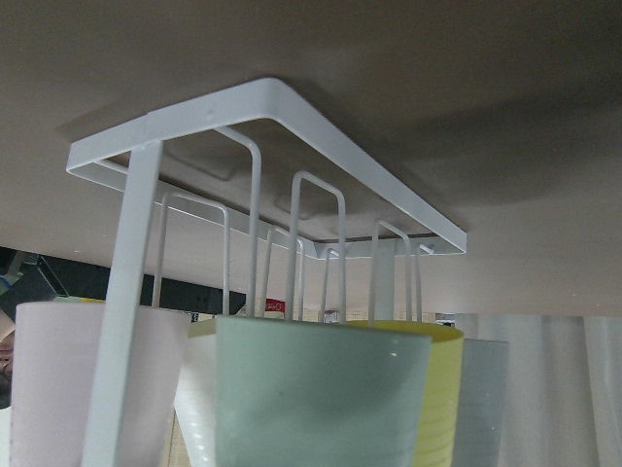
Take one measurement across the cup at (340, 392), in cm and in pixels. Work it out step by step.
True size ~ 6.5 cm
Endpoints: (218, 391), (422, 393)
Size in the image = sqrt((422 - 218)**2 + (393 - 391)**2) = 204 px
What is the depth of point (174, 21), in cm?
12.8
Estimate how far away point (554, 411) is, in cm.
129.4
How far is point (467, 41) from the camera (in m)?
0.127
